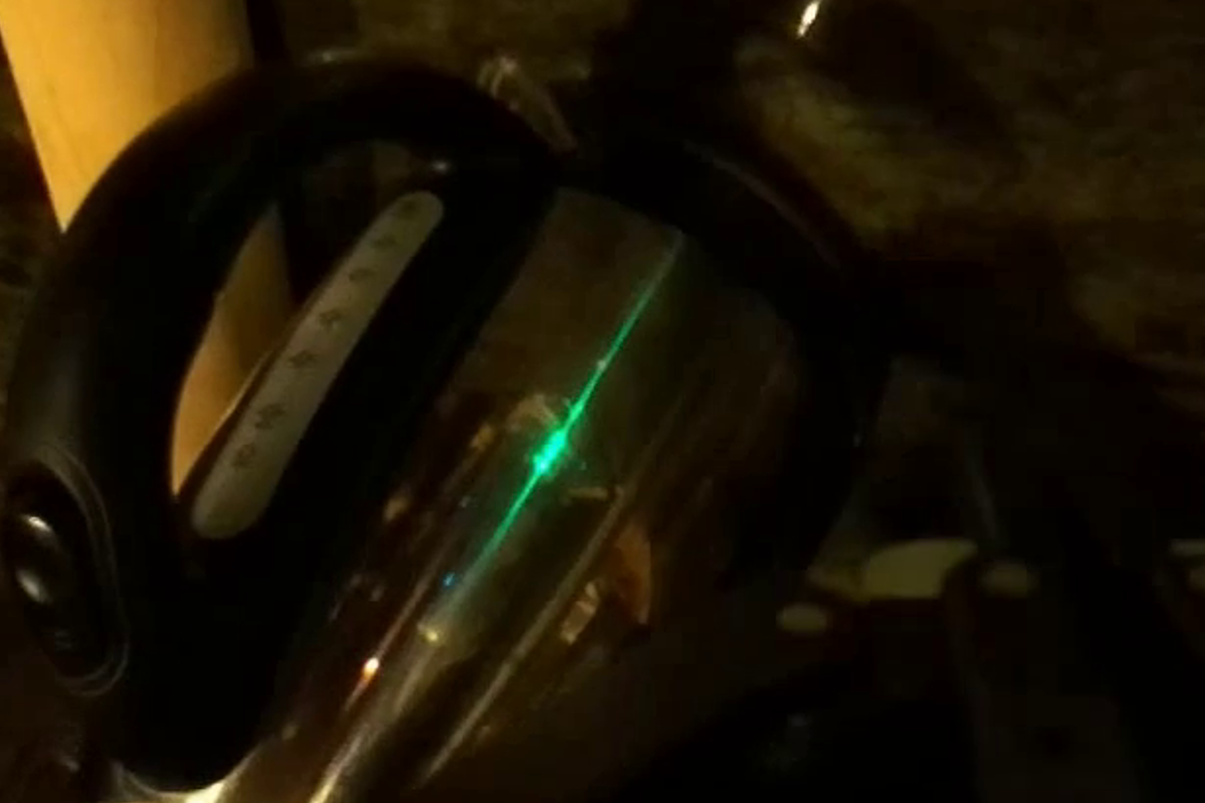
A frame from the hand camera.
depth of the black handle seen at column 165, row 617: 260 mm
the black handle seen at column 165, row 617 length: 135 mm
